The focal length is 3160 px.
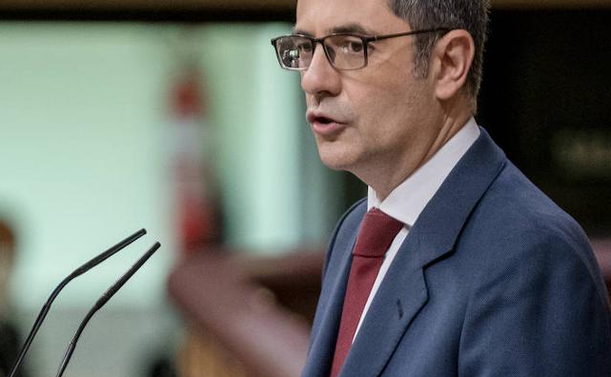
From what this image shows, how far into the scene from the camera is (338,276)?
3.68 m

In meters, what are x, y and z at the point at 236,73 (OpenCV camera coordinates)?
(-0.34, -0.57, 15.70)

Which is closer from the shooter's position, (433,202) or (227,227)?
(433,202)

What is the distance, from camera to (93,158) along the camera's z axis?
1508 cm

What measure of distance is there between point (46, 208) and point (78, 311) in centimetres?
53

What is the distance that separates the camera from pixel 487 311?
120 inches

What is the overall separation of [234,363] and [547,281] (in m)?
4.66

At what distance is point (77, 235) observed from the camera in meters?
14.9

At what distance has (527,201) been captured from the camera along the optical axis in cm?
325

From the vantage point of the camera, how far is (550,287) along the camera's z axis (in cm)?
307

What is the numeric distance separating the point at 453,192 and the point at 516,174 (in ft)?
0.32

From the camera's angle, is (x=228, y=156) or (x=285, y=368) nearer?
(x=285, y=368)

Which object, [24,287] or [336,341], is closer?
[336,341]

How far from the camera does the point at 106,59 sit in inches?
596

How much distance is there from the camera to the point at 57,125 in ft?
49.2

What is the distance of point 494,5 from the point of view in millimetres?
12624

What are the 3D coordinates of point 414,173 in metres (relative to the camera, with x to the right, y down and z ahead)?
(0.12, -0.02, 3.43)

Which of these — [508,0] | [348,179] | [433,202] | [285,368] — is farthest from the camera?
[348,179]

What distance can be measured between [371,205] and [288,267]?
6686 millimetres

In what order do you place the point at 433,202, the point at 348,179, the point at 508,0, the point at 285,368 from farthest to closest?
the point at 348,179, the point at 508,0, the point at 285,368, the point at 433,202

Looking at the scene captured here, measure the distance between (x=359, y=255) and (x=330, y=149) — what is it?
197 mm

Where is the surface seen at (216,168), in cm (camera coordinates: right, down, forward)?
(-43, -10, 1541)

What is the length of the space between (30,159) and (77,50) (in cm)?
56
